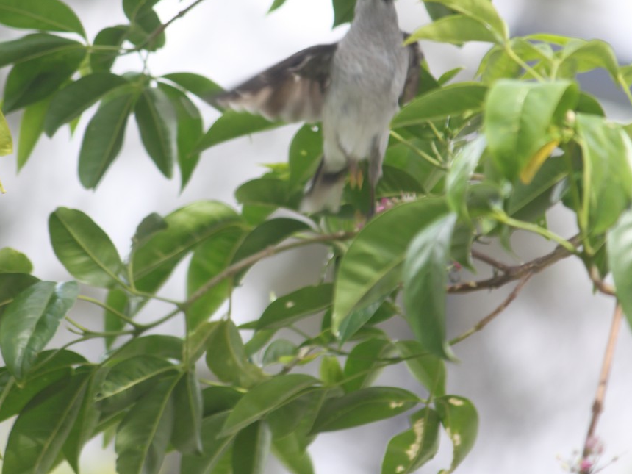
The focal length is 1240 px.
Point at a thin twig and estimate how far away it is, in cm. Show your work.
Position in the image: (493, 312)
Endpoints: (449, 345), (533, 275)
Size in the image = sqrt((533 - 449)**2 + (345 - 275)**2) = 109 px
True size ~ 8.5 cm
Depth = focal length * true size / size in the image = 1240 * 8.5 / 109 = 96.7 cm
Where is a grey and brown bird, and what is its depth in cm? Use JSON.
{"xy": [342, 93], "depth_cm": 121.5}
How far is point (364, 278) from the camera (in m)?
0.775
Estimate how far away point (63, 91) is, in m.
1.113
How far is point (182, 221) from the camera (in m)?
1.088
